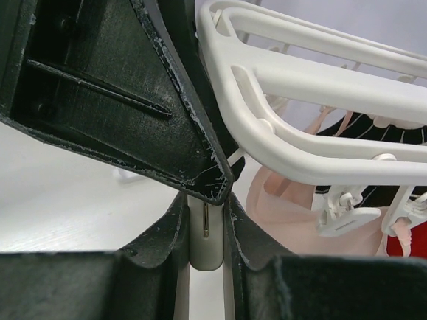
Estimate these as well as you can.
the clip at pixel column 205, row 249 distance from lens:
4.7 in.
